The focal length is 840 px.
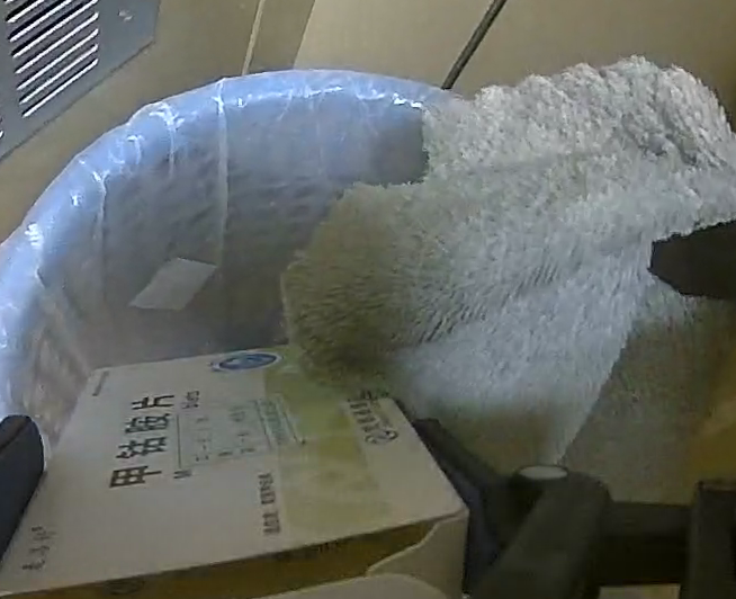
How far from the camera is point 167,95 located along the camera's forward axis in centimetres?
29.6

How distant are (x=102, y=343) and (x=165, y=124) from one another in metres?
0.09

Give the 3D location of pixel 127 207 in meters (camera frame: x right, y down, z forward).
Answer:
(-0.082, -0.031, 0.279)

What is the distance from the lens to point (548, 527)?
94 millimetres

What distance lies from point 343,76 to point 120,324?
13.0 cm

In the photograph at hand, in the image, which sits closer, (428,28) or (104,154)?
(104,154)

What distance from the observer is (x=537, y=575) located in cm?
8.2

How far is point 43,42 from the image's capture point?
198 mm

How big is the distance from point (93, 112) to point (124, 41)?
3.0 centimetres

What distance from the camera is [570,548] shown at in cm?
8.7

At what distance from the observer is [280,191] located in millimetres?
330

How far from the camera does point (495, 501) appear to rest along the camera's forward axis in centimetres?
11.1

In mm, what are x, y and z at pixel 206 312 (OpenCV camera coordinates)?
(-74, 6, 382)

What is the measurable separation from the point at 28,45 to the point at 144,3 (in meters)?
0.04

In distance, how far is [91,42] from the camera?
0.721 feet

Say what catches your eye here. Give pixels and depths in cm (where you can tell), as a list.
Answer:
- grey-white terry cloth (540, 249)
- pale blue bag (68, 238): 25.4 cm
